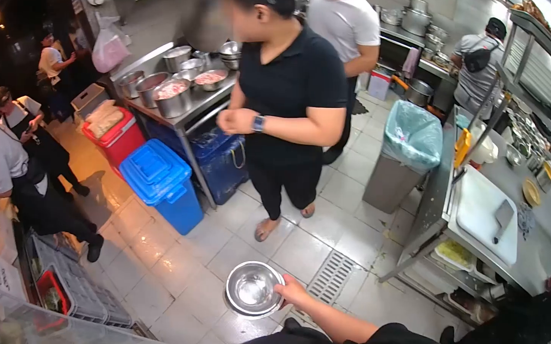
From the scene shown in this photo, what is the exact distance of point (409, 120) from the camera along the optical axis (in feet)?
4.737

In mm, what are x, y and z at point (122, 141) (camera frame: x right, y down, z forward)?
(-1058, -240, 1371)

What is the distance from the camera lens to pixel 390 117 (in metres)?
1.351

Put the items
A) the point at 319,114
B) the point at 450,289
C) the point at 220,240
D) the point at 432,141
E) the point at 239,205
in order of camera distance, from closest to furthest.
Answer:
the point at 319,114 → the point at 450,289 → the point at 432,141 → the point at 220,240 → the point at 239,205

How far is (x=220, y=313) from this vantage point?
49.03 inches

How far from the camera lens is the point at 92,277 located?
127.4cm

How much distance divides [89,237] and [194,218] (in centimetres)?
106.8

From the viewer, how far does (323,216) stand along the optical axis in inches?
68.85

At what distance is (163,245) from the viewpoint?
60.63 inches

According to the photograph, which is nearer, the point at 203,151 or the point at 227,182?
the point at 203,151

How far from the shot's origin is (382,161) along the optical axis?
4.594ft

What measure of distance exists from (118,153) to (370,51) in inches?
70.33

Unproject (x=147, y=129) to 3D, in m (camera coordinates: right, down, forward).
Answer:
(-0.997, -0.358, 1.624)

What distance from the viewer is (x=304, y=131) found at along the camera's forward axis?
2.246ft

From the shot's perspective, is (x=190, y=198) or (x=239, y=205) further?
(x=239, y=205)

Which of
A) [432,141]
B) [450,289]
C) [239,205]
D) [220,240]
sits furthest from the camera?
[239,205]

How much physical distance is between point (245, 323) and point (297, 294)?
0.927 meters

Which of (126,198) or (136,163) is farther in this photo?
(126,198)

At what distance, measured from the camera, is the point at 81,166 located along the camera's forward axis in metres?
2.056

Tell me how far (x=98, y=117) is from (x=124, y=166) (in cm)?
46.2

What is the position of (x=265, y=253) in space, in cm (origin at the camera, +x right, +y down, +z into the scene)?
(-6.4, 54.6, 150.4)

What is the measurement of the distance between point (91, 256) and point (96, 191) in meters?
0.824

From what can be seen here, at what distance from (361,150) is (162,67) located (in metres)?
1.823
